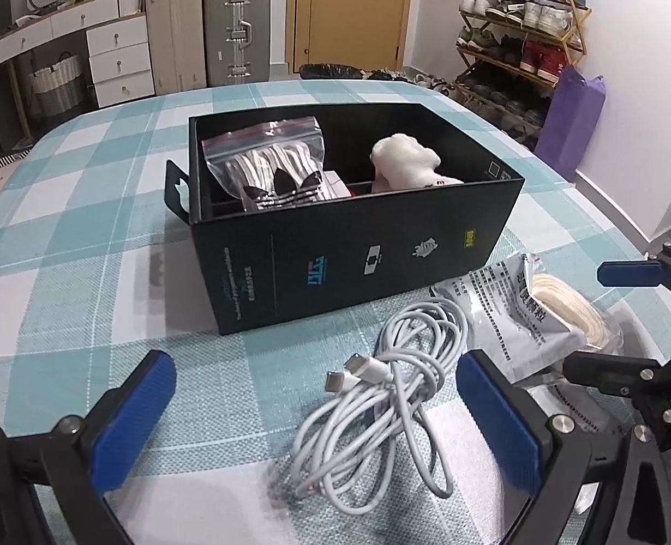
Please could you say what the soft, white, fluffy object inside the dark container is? A plush toy.
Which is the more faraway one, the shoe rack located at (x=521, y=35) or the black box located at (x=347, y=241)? The shoe rack.
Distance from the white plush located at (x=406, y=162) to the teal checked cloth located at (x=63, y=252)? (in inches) 10 inches.
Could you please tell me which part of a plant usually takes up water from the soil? The roots usually take up water from the soil.
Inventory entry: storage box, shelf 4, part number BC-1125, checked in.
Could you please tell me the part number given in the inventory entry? BC-1125
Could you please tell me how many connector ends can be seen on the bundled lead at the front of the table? Two connector ends can be seen.
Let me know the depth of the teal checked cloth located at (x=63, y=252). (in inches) 7 inches.
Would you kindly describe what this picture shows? A robot gripper is held over a table with a checked cloth, where an open black box, a bundle of white cable and some packets are lying, with household furniture behind.
